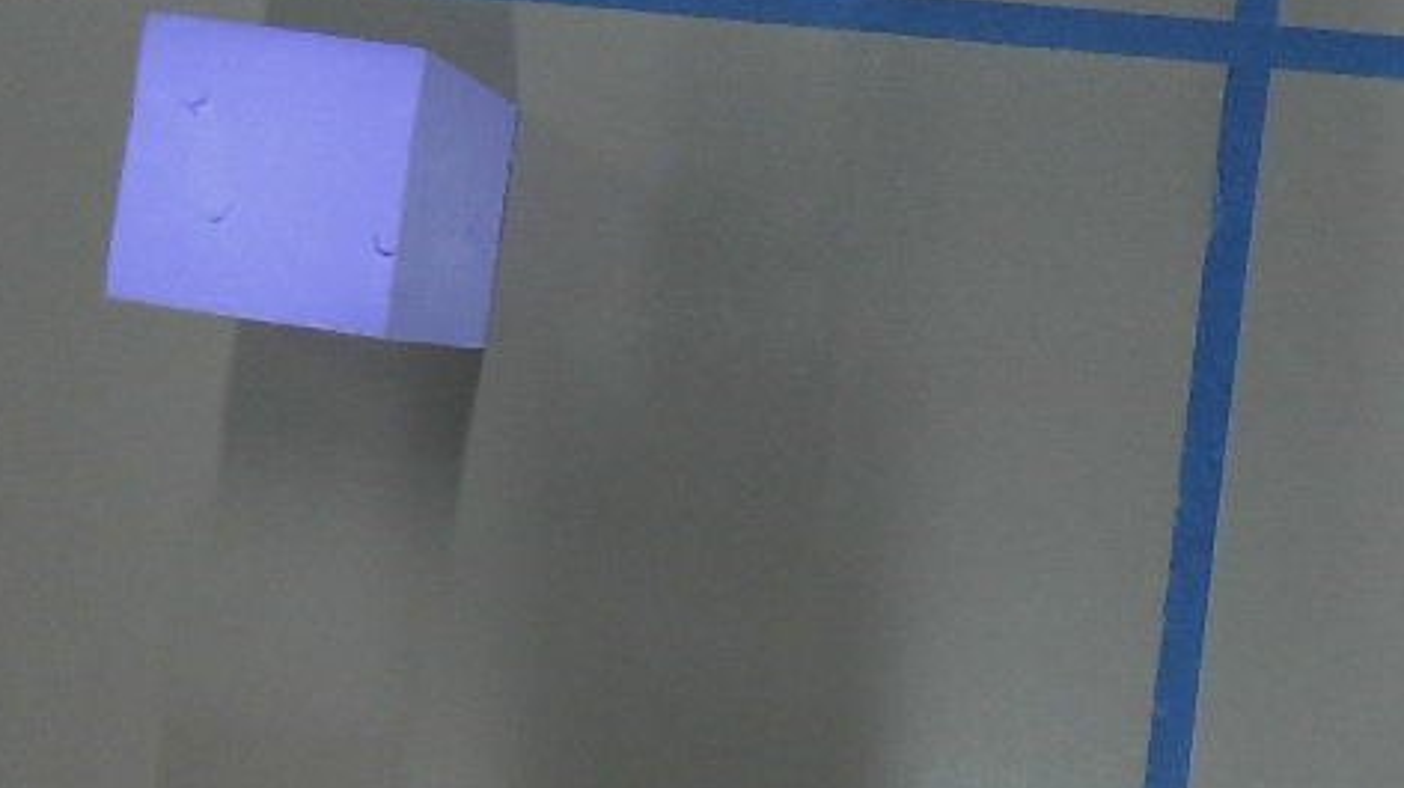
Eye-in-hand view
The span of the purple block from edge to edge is 8.1 cm.
